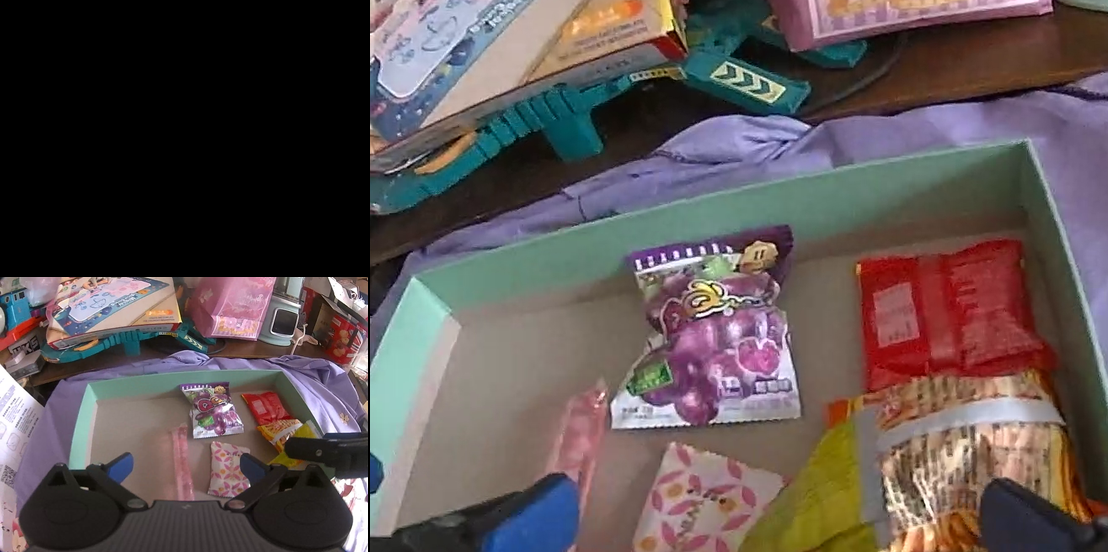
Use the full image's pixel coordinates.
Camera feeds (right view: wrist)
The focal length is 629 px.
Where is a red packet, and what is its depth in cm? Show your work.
Pixel: (948, 306)
Edge pixels: (861, 324), (1031, 303)
Size in pixels = √((1031 - 861)² + (324 - 303)²) = 171 px
Physical size ≈ 7.7 cm
Distance from the camera = focal length · physical size / size in pixels = 629 · 7.7 / 171 = 28.3 cm
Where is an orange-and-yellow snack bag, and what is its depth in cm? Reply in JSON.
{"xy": [957, 458], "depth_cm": 19.8}
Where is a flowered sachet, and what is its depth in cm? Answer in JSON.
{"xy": [687, 534], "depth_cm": 24.8}
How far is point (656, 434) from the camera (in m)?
0.295
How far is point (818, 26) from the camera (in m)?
0.389
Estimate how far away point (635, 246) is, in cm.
33.4
